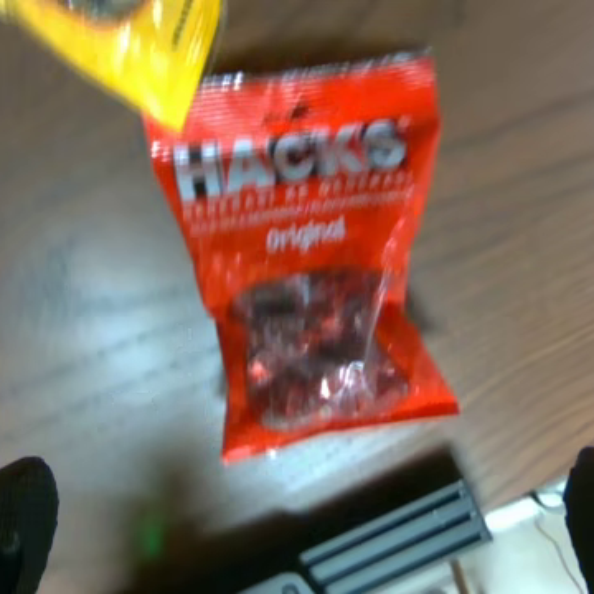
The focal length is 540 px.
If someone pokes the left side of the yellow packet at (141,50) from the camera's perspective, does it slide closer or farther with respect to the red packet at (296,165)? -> closer
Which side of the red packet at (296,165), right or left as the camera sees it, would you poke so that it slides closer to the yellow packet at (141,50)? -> right
